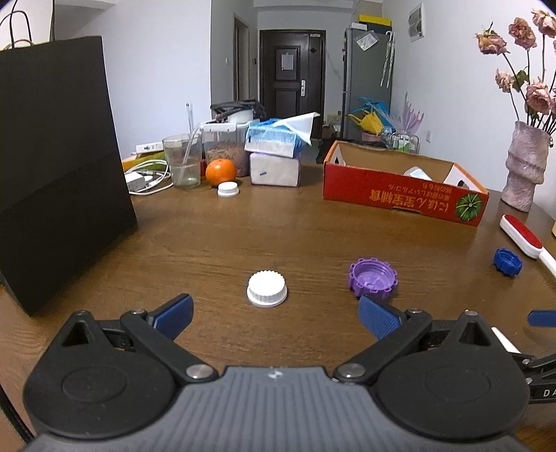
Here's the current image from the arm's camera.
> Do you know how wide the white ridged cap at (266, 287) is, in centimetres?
Close to 4.1 centimetres.
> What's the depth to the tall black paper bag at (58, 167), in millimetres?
Estimated at 238 millimetres.
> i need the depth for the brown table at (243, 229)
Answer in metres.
About 0.387 metres from the camera.
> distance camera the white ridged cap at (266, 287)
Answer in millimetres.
256 millimetres.
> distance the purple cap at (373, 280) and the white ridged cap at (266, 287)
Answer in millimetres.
About 120 millimetres.
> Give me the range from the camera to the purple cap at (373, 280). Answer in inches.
Roughly 10.8 inches from the viewpoint.
